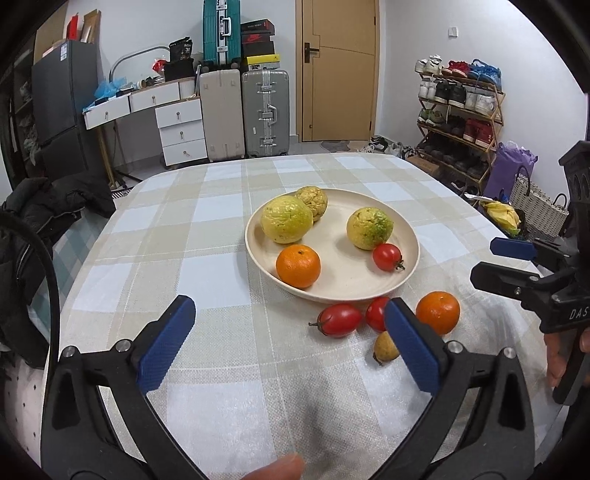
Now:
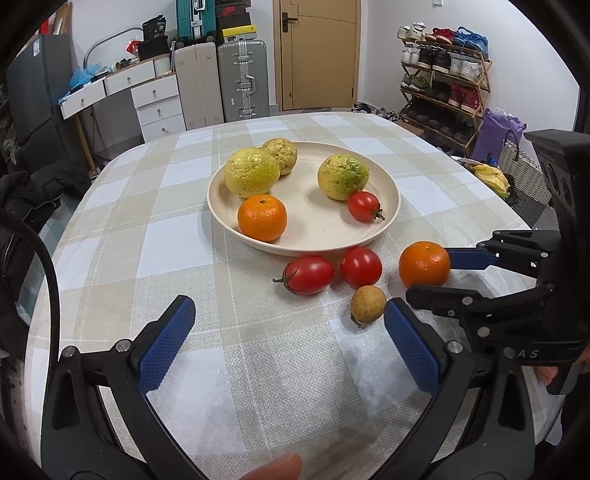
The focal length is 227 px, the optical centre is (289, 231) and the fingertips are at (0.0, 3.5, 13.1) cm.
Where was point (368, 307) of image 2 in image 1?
[389, 350]
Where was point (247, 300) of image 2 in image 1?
[283, 339]
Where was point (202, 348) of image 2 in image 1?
[241, 380]
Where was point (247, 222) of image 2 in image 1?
[286, 270]
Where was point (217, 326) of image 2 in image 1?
[256, 362]
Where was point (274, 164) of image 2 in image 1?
[309, 215]
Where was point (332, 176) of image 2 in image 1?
[361, 229]
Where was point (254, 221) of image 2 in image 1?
[292, 270]
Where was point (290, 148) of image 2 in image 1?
[322, 197]
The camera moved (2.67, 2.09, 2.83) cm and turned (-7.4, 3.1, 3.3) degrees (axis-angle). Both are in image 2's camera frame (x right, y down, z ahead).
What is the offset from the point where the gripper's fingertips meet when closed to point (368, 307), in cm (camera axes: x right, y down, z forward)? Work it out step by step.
Same point in image 1: (389, 350)
Lens distortion: too large to triangulate
Estimated depth ≈ 16.8 cm
Right of the camera ≈ 6.4 cm
Down from the camera ≈ 6.1 cm
Offset = (right, down, depth) − fingertips = (6.4, 6.1, 16.8) − (0.0, 3.5, 13.1) = (6.4, 2.6, 3.7) cm
Would the fingertips close on that exact spot? no
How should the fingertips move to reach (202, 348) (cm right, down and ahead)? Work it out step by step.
Same point in image 1: (241, 380)
Lens distortion: too large to triangulate
Estimated depth ≈ 16.6 cm
Right of the camera ≈ -7.5 cm
Down from the camera ≈ 10.0 cm
Offset = (right, down, depth) − fingertips = (-7.5, 10.0, 16.6) − (0.0, 3.5, 13.1) = (-7.5, 6.5, 3.5) cm
Would the fingertips close on that exact spot? no
